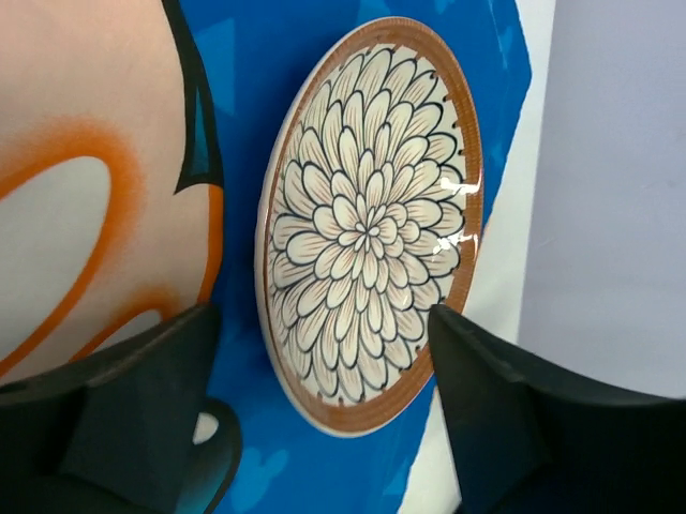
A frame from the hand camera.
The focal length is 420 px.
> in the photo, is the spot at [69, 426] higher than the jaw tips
no
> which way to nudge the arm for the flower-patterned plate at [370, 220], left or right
right
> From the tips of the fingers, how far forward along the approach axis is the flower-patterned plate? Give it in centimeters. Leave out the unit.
8.5
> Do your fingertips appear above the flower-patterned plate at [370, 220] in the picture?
no
